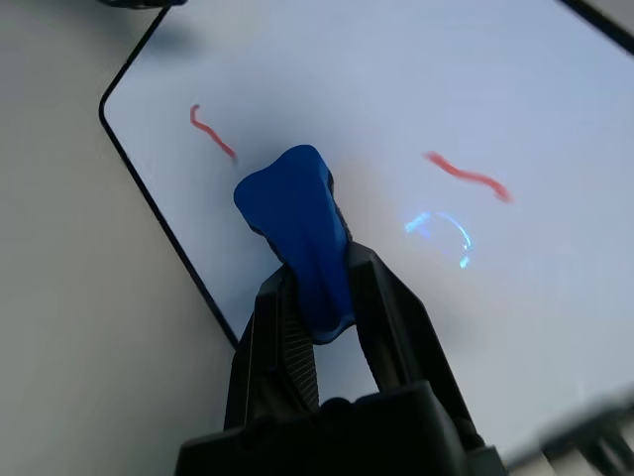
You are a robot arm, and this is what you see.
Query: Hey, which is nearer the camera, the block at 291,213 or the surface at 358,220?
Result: The block at 291,213.
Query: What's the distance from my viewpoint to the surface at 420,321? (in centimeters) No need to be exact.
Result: 9 cm.
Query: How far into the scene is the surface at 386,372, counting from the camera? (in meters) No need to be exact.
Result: 0.09 m.
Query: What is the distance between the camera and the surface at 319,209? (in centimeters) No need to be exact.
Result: 13 cm.
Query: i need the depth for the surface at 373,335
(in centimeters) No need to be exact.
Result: 9 cm.
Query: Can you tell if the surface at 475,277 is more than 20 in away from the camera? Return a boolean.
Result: False
